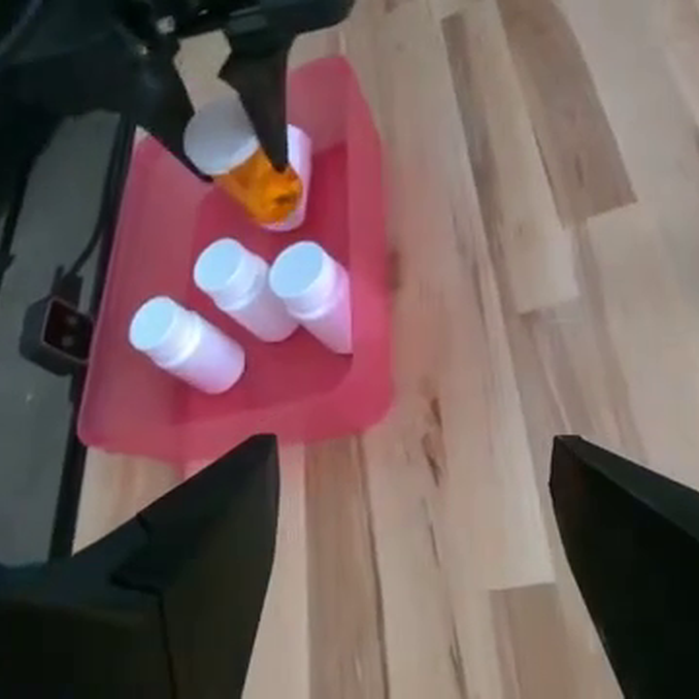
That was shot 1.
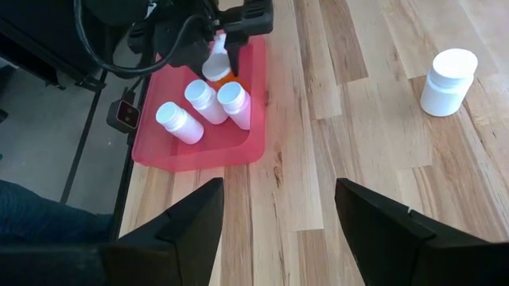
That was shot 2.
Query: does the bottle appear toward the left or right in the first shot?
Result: left
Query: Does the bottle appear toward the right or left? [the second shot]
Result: right
